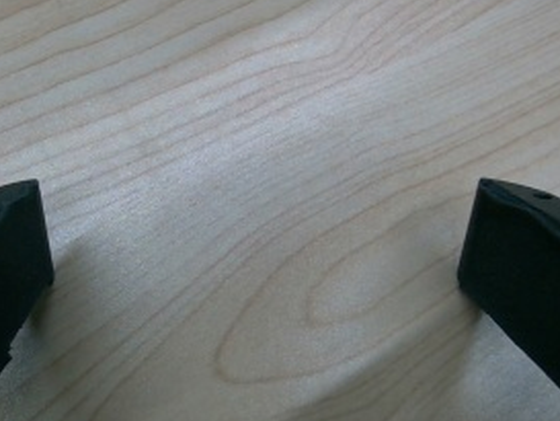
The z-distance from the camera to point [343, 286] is 0.109m.
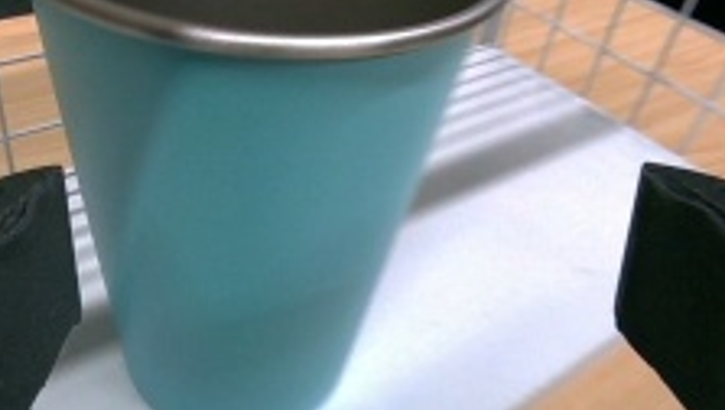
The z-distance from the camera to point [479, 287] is 0.242m.
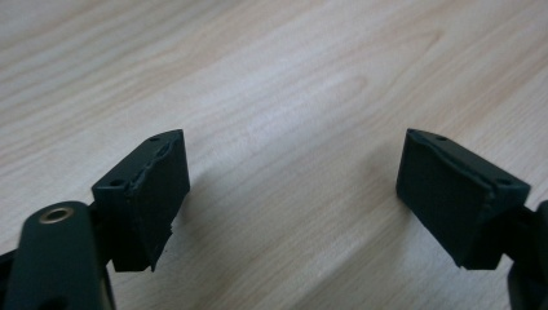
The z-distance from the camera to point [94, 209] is 0.071m.
